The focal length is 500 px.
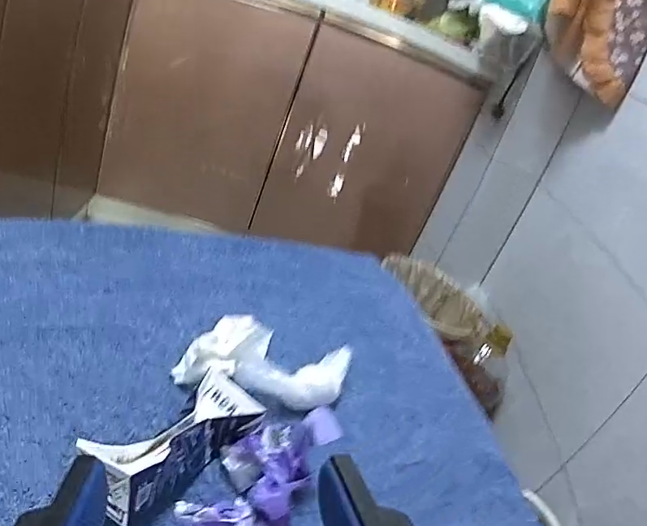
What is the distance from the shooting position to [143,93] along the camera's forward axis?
1.162 metres

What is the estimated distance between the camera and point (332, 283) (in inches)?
22.19

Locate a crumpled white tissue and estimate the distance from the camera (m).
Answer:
(260, 365), 0.360 m

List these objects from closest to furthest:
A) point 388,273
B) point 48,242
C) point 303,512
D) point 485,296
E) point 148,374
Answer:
point 303,512
point 148,374
point 48,242
point 388,273
point 485,296

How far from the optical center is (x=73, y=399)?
300 mm

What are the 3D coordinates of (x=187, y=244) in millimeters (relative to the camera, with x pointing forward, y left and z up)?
(517, 143, 21)

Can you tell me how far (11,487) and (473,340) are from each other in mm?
899

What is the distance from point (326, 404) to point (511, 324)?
0.812 metres

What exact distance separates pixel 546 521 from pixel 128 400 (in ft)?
2.330

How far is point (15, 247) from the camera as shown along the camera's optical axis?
0.402 metres

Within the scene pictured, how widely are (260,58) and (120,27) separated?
34.4cm

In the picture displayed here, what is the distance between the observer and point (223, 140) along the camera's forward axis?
1.238m

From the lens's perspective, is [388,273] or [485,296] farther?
[485,296]

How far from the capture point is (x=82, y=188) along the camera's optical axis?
115.4 centimetres

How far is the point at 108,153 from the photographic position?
123.0 centimetres

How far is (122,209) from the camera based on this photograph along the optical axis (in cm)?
130.8

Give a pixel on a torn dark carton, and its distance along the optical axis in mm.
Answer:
(171, 462), 249 mm

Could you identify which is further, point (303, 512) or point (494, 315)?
point (494, 315)

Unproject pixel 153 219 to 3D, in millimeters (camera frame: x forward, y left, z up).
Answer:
(1334, 468, 129)
